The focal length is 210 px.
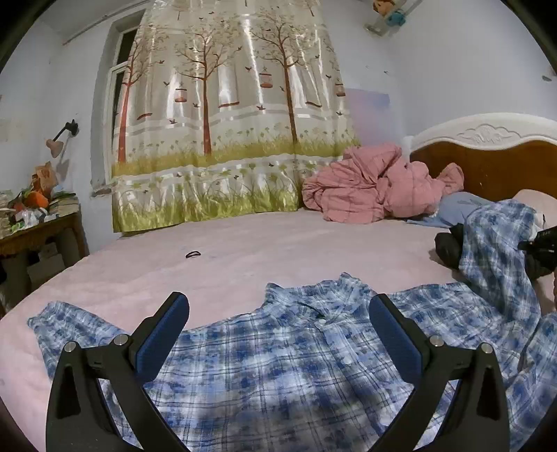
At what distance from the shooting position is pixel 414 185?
72.8 centimetres

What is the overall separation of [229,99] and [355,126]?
31.59 inches

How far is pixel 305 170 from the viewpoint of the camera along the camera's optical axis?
47.47 inches

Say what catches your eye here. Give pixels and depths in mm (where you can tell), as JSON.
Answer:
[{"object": "headboard", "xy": [487, 156]}, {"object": "black hair tie", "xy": [193, 255]}, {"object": "pink crumpled quilt", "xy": [376, 188], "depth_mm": 898}, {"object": "cluttered wooden table", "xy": [31, 229]}, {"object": "pink bed", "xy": [244, 257], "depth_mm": 613}]

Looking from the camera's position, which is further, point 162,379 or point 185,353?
point 185,353

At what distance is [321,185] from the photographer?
41.83 inches

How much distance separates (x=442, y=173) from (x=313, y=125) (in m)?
0.782

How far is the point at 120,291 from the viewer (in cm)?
41.9

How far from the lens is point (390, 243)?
0.595m

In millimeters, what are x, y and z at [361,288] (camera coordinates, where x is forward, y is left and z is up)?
(357, -152, -103)

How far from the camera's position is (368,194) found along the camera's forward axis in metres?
0.913

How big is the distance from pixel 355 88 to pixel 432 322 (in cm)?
147.2

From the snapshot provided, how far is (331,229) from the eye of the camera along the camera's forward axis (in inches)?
31.75

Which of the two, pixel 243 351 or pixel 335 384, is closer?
pixel 335 384

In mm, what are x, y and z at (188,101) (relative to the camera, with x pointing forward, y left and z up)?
(1009, 526, 767)

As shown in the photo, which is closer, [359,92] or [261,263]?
[261,263]

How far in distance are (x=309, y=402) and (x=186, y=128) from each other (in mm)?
1280

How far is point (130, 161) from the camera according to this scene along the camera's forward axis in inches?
36.77
